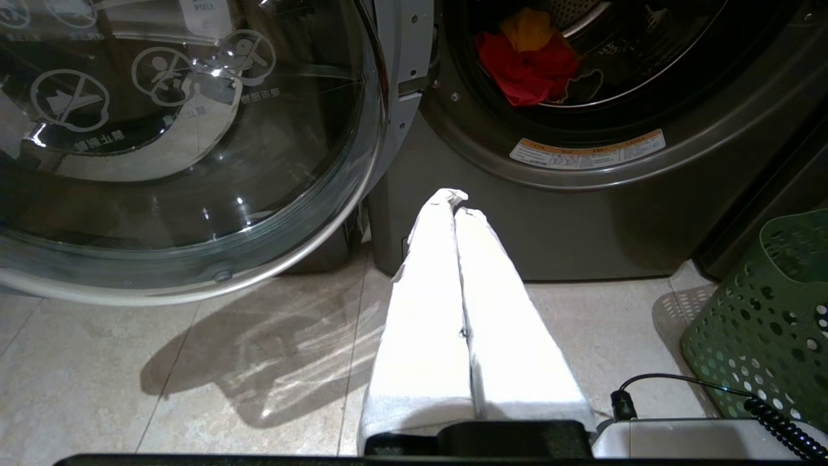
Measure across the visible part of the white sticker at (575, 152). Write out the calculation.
Actual span ≈ 23.5 cm
Endpoints: (510, 157), (665, 146)
Span in pixels = √((665 - 510)² + (157 - 146)²) = 155 px
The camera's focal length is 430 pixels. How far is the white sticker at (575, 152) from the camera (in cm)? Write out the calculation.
Distance = focal length · actual span / span in pixels = 430 · 23.5 / 155 = 65.2 cm
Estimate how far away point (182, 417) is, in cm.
71.8
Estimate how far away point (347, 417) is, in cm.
71.7
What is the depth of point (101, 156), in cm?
38.9
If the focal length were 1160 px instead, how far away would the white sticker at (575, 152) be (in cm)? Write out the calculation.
Distance = focal length · actual span / span in pixels = 1160 · 23.5 / 155 = 175.9 cm
